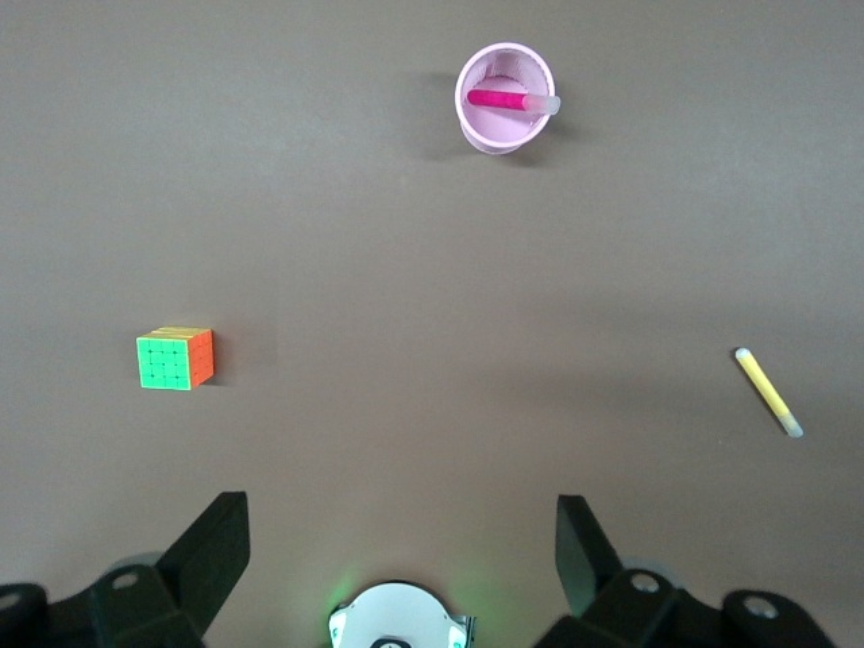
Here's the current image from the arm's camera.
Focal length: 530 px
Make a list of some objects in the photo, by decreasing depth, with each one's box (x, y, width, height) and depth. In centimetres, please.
- yellow marker: [734, 348, 69, 89]; 60.4 cm
- rubik's cube: [136, 327, 77, 63]; 59.4 cm
- pink cup: [455, 42, 100, 112]; 51.9 cm
- pink marker: [467, 89, 93, 26]; 47.0 cm

